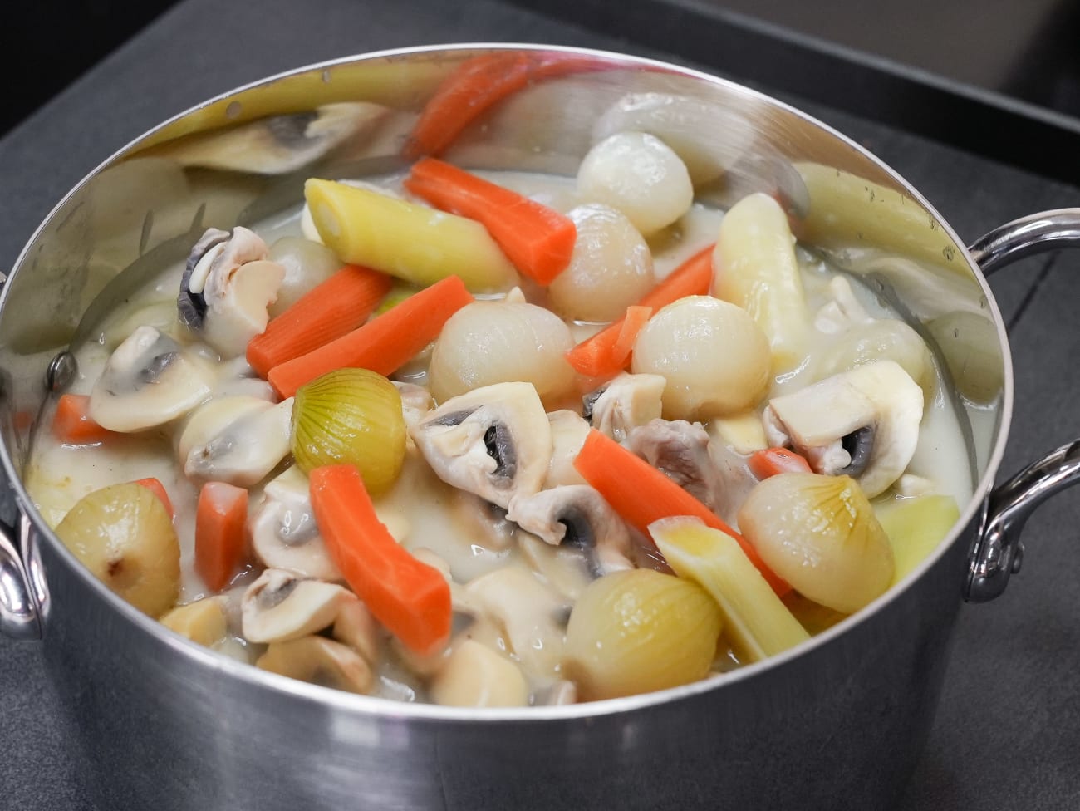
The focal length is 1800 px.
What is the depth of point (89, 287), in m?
0.49
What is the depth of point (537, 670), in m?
0.39
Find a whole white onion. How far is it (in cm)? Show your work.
Position in the image: (501, 350)
Edges: (431, 354), (572, 345)
Apparent span = sqrt((572 - 431)**2 + (354 - 345)**2) = 141 px
Real span ~ 3.5 cm
Depth = focal length * real span / apparent span = 1800 * 3.5 / 141 = 44.7 cm
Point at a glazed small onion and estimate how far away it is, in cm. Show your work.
Position in the image: (820, 538)
Edges: (754, 486), (885, 588)
Apparent span = sqrt((885 - 754)**2 + (588 - 486)**2) = 166 px
Real span ~ 3.7 cm
Depth = focal length * real span / apparent span = 1800 * 3.7 / 166 = 40.1 cm
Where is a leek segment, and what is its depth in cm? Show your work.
Position in the image: (405, 238)
Edges: (308, 204), (515, 276)
Apparent span = sqrt((515 - 308)**2 + (276 - 204)**2) = 219 px
Real span ~ 6.0 cm
Depth = focal length * real span / apparent span = 1800 * 6.0 / 219 = 49.3 cm
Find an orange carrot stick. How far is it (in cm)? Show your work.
Position in the image: (649, 494)
Edges: (580, 451), (789, 587)
Apparent span = sqrt((789 - 580)**2 + (587 - 451)**2) = 249 px
Real span ~ 5.7 cm
Depth = focal length * real span / apparent span = 1800 * 5.7 / 249 = 41.2 cm
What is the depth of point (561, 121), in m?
0.55
